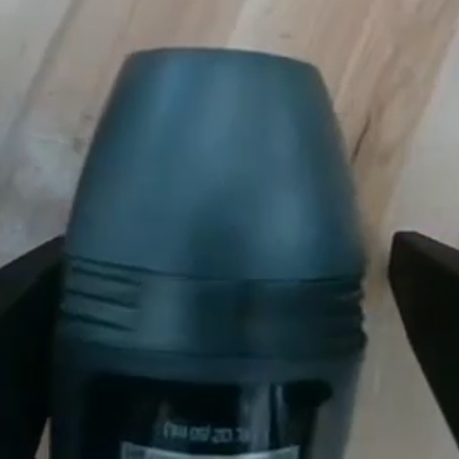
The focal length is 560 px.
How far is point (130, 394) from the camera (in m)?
0.072
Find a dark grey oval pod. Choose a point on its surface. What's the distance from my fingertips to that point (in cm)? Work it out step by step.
Where the fingertips would meet: at (243, 251), depth: about 11.0 cm
Dark grey oval pod: at (213, 217), depth: about 7.6 cm
Ahead = object depth - fingertip depth = 7.6 - 11.0 = -3.4 cm
Right of the fingertips: about -0.7 cm
Down from the fingertips: about -1.0 cm
Total distance = sqrt(ahead^2 + right^2 + down^2) = sqrt((-3.4)^2 + (-0.7)^2 + (-1.0)^2) = 3.6 cm
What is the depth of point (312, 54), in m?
0.118
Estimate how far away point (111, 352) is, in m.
0.074
